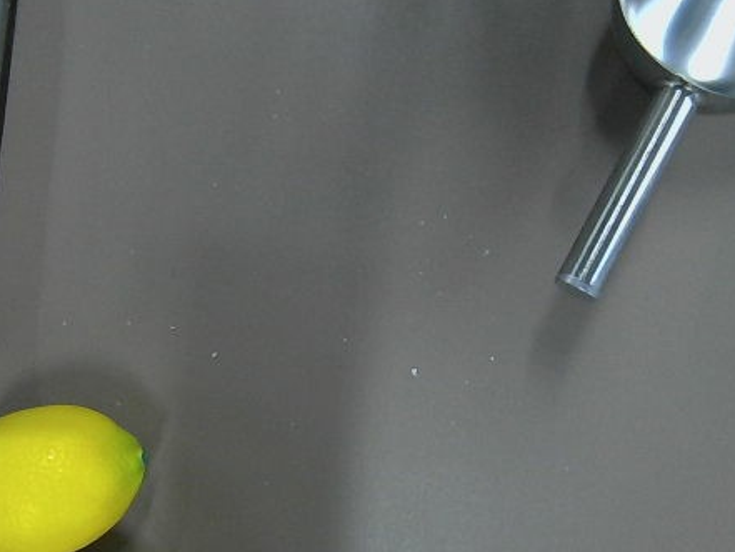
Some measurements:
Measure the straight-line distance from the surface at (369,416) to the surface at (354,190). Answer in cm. 10.8
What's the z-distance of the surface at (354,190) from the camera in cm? 37.0
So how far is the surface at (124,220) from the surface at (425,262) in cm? 15.0
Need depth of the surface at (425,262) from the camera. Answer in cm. 36.8
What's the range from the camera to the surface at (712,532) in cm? 35.7
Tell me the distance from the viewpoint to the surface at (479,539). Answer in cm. 36.4
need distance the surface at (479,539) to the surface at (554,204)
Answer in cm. 16.2
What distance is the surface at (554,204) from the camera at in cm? 36.4
